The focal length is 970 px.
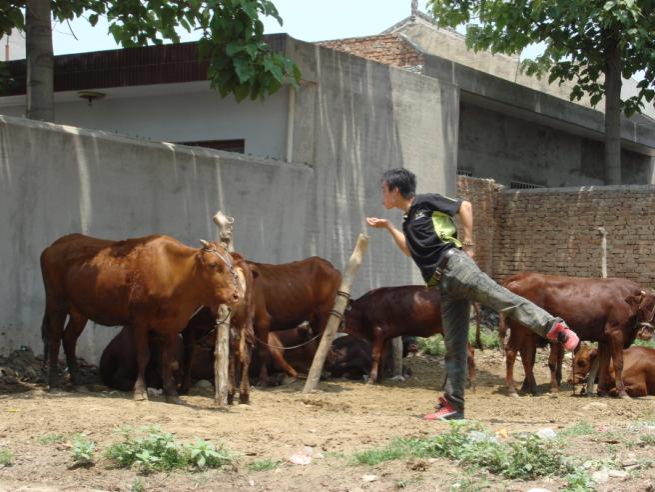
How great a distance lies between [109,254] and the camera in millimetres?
9836

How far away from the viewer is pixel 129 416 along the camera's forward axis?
7.89m

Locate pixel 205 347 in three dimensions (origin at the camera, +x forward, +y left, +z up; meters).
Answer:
(11.10, 1.40, -1.16)

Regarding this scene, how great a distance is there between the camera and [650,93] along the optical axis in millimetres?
20344

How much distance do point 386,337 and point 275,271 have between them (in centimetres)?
187

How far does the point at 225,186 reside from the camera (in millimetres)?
13031

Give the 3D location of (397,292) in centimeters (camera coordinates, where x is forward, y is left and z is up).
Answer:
(1316, -96, -63)

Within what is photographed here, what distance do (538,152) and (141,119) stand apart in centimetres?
1027

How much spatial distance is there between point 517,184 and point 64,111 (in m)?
10.2

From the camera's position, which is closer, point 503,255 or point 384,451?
point 384,451

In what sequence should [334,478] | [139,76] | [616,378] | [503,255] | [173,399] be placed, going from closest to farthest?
[334,478] < [173,399] < [616,378] < [139,76] < [503,255]

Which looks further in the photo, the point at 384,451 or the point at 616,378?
the point at 616,378

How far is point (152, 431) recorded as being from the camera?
6.52 meters

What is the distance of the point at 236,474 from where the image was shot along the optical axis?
611 centimetres

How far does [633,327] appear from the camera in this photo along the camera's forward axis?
12219 mm

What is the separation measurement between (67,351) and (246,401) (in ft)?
6.54

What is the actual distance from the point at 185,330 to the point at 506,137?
40.6 ft

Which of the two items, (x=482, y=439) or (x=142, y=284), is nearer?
(x=482, y=439)

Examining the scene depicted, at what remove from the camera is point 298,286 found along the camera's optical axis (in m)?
12.5

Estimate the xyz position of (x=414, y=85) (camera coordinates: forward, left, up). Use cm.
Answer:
(1639, -148, 272)

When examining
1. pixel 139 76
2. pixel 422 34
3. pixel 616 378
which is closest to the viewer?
pixel 616 378

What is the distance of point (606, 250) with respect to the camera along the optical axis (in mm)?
17906

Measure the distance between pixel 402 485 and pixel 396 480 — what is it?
0.10 metres
